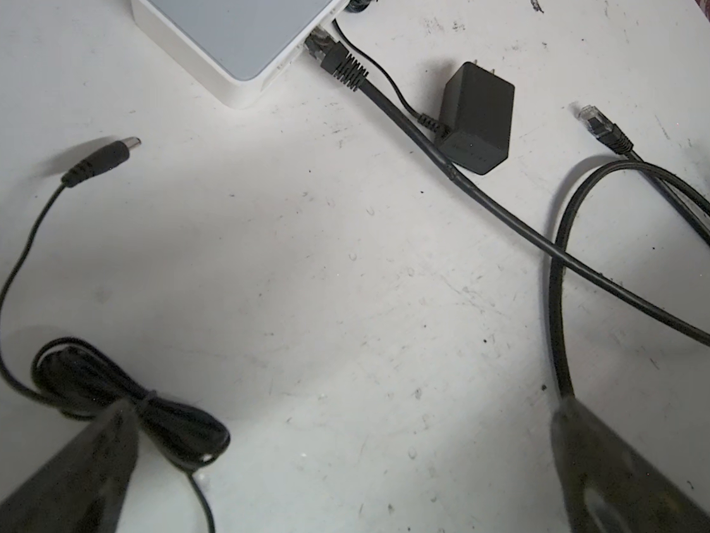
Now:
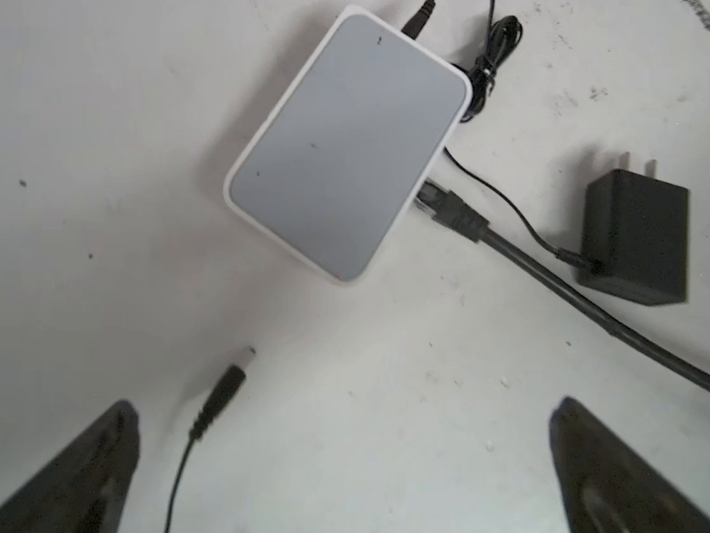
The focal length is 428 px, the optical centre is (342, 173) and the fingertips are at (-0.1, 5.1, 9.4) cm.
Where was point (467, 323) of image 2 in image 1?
[342, 161]
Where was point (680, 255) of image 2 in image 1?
[506, 126]
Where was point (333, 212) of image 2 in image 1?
[235, 24]
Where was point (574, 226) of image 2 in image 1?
[434, 111]
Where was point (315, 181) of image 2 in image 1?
out of view
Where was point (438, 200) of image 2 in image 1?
[328, 45]
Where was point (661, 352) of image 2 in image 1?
[488, 200]
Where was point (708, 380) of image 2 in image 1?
[519, 224]
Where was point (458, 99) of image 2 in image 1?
out of view
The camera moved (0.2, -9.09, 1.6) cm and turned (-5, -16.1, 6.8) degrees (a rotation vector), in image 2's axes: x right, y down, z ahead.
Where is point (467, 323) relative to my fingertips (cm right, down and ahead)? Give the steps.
Same point in image 1: (342, 161)
Lens distortion: small
Corrected for the turn = (342, 161) rotated by (5, 16.1, -6.8) degrees = (462, 115)
Parallax in y = 115 − 323 = -208 px
Pixels from centre = 115 − 173 = -58 px
Depth = (focal length × move down − pixels from centre × move ahead) ÷ parallax = (428 × (-9.09) − (-58) × 1.6) ÷ (-208) = (-3890.52 − (-92.8)) ÷ (-208) = -3797.72 ÷ (-208) = 18.3 cm
Right of the camera ≈ 5.4 cm
Down from the camera ≈ 6.0 cm
Offset = (right, down, depth) − fingertips = (5.4, 6.0, 18.3) − (-0.1, 5.1, 9.4) = (5.5, 0.9, 8.9) cm
Would closing now pinch that exact spot? no
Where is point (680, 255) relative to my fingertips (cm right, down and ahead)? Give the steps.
Same point in image 1: (506, 126)
Lens distortion: small
Corrected for the turn = (506, 126) rotated by (5, 16.1, -6.8) degrees = (659, 45)
Parallax in y = 45 − 255 = -210 px
Pixels from centre = 45 − 173 = -128 px
Depth = (focal length × move down − pixels from centre × move ahead) ÷ parallax = (428 × (-9.09) − (-128) × 1.6) ÷ (-210) = (-3890.52 − (-204.8)) ÷ (-210) = -3685.72 ÷ (-210) = 17.6 cm
Right of the camera ≈ 14.0 cm
Down from the camera ≈ 3.1 cm
Offset = (right, down, depth) − fingertips = (14.0, 3.1, 17.6) − (-0.1, 5.1, 9.4) = (14.1, -2.0, 8.2) cm
Would closing now pinch that exact spot? no
